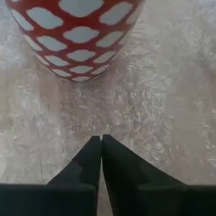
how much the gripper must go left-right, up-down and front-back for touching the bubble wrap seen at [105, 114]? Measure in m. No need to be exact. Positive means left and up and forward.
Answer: (-0.01, +0.00, +0.04)
